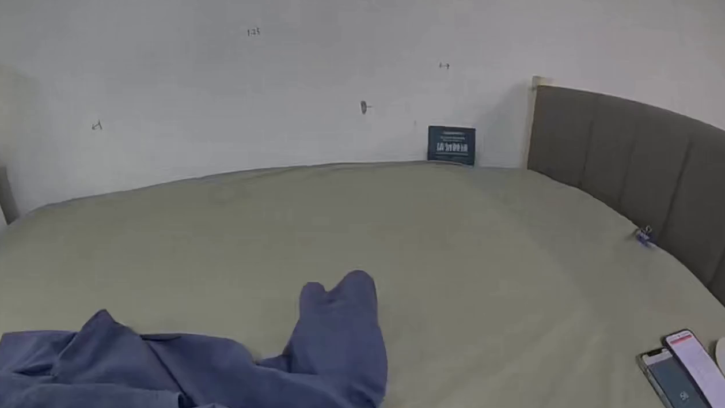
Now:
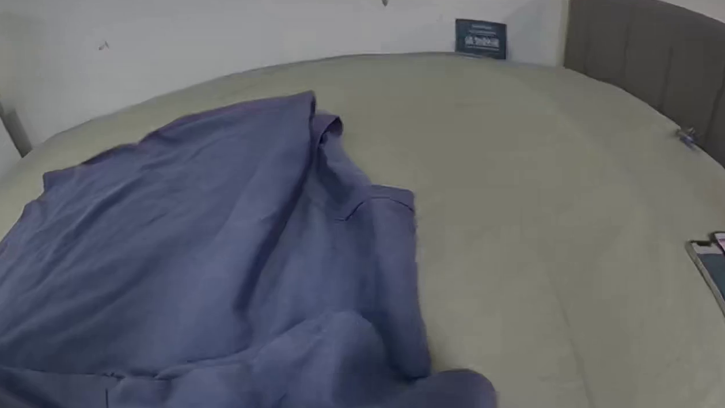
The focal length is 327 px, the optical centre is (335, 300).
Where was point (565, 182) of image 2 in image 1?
[513, 329]
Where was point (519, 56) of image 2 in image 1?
[485, 161]
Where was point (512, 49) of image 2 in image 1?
[479, 154]
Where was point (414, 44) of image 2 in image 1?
[390, 151]
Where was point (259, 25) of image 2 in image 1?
[248, 126]
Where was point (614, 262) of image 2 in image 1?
[546, 407]
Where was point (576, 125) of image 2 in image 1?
[532, 254]
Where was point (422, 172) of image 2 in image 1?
[389, 331]
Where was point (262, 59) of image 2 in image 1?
[248, 160]
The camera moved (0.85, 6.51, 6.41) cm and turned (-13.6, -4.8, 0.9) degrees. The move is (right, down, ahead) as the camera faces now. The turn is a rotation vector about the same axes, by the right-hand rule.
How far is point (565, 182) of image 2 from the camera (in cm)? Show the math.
Match in image 1: (513, 329)
Lens distortion: too large to triangulate
Estimated depth ~ 25.0 cm
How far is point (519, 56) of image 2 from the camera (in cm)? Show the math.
Match in image 1: (485, 161)
Lens distortion: too large to triangulate
Estimated depth ~ 78.5 cm
